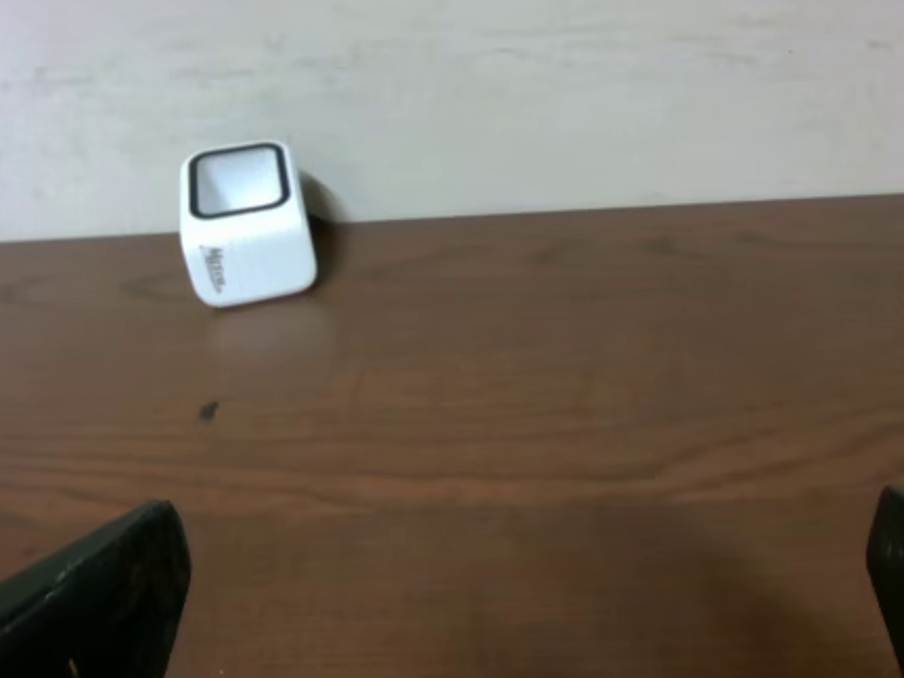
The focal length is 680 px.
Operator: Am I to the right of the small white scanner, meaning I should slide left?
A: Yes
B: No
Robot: A
